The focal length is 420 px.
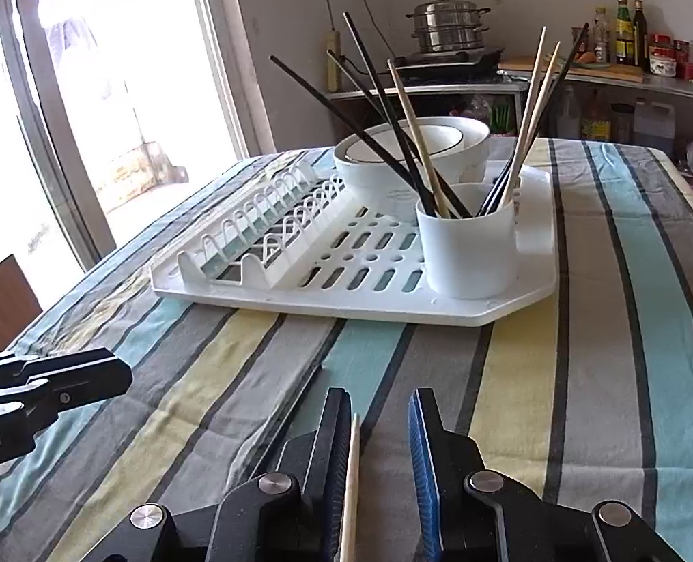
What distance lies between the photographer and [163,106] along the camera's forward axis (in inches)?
101.62

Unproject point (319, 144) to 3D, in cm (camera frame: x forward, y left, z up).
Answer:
(149.9, 10.2, 50.2)

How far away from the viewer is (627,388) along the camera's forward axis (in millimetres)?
197

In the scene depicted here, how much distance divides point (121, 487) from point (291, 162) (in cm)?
57.2

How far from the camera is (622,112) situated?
3.814 feet

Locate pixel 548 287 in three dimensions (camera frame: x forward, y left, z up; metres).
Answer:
(0.255, -0.133, -0.004)

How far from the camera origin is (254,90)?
125.2 centimetres

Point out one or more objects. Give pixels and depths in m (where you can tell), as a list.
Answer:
- tabletop (618,385): 0.200 m
- light wooden chopstick (347,549)

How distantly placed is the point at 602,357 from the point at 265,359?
225mm

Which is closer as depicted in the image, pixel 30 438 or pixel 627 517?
pixel 627 517

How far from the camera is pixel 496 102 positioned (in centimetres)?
116.0

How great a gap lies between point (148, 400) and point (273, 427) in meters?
0.111

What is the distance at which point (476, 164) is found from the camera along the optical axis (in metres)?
0.351

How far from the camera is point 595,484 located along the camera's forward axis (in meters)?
0.158

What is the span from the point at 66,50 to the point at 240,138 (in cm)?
180.8

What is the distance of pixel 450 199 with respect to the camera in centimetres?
29.4

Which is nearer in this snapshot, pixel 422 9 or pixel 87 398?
pixel 87 398

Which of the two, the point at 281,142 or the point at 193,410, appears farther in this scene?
the point at 281,142
